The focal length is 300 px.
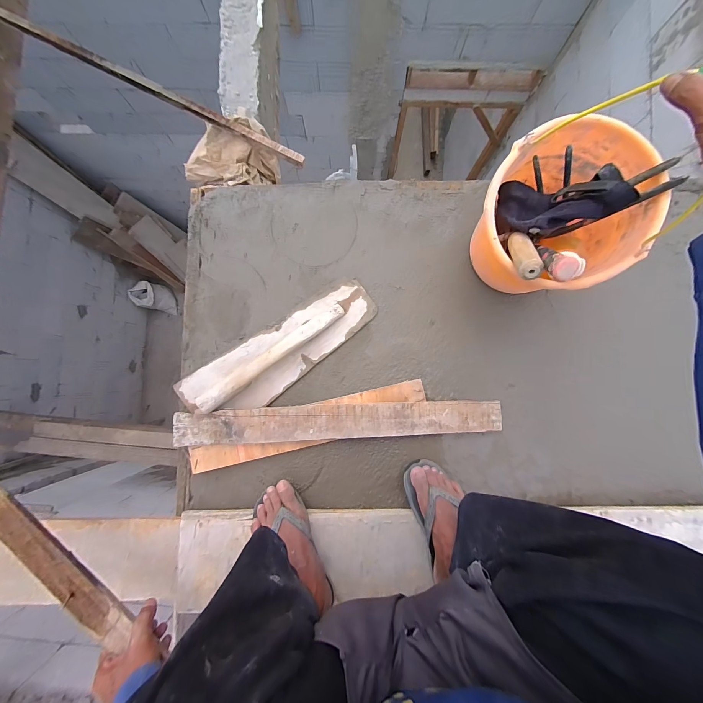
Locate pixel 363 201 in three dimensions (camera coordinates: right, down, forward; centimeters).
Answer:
(2.9, -36.0, 71.2)

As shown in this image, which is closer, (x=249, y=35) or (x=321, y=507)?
(x=321, y=507)

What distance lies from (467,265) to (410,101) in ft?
6.65

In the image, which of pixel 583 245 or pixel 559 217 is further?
pixel 583 245

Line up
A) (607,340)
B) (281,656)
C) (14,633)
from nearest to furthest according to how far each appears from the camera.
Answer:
(281,656) → (607,340) → (14,633)

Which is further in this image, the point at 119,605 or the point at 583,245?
the point at 583,245

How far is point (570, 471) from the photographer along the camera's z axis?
1.982 feet

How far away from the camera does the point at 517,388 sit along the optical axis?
2.211 ft

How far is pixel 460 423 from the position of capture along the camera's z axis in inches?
25.96

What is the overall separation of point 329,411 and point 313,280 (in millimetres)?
306

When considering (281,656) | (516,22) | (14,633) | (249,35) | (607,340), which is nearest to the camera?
(281,656)

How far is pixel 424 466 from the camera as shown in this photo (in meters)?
0.64

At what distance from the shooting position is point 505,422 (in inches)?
26.06

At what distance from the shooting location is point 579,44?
4.949ft

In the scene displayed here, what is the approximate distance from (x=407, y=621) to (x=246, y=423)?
1.432 feet

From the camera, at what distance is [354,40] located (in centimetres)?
167.8

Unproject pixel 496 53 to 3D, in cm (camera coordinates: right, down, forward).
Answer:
(84.0, -172.5, 171.8)

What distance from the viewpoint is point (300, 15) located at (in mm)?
1523

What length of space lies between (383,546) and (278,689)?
421 mm

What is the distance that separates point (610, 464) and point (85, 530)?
1.07 m

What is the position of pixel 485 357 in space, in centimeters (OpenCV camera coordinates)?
(31.4, 1.3, 69.3)

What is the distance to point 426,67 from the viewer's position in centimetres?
181.5

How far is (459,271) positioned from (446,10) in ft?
5.82
